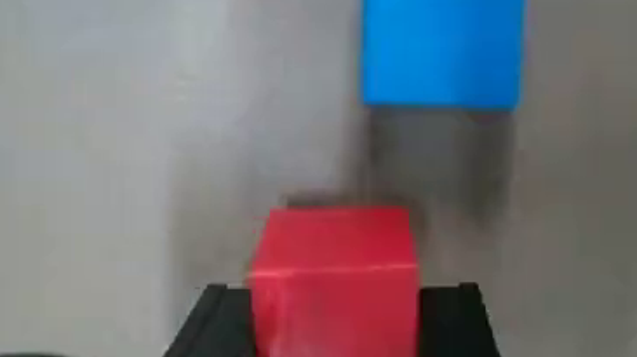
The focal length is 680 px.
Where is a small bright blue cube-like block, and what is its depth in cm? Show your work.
Pixel: (444, 2)
Edge pixels: (364, 23), (522, 27)
Apparent span = √((522 - 364)² + (27 - 23)²) = 158 px
True span ≈ 3.4 cm
Distance from the camera = focal length · true span / apparent span = 680 · 3.4 / 158 = 14.6 cm
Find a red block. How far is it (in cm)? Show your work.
Pixel: (333, 272)
Edge pixels: (255, 312), (415, 307)
Apparent span = √((415 - 255)² + (312 - 307)²) = 160 px
True span ≈ 3.1 cm
Distance from the camera = focal length · true span / apparent span = 680 · 3.1 / 160 = 13.2 cm
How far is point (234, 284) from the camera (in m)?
0.190
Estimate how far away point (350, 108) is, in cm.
18.3
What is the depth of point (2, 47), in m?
0.182
